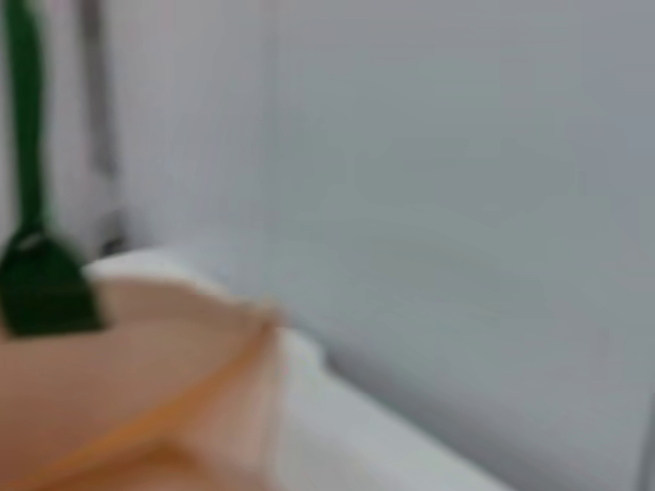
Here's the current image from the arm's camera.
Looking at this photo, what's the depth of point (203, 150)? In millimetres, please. It's roughly 646 mm from the lens.
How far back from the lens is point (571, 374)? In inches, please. Its depth is about 15.9 in.
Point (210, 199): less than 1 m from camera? yes
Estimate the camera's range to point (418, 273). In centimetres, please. Depth: 48.2 cm.
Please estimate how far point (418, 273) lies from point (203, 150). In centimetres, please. Estimated: 28.7 cm.
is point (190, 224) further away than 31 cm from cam yes
